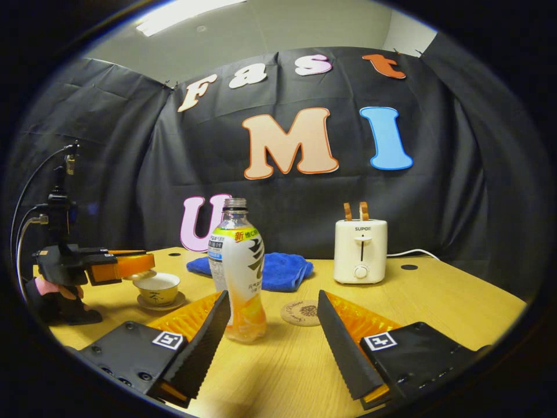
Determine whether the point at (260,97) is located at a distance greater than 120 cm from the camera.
No.

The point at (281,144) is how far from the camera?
About 75.4 cm.

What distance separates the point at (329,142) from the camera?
About 68.3 cm.

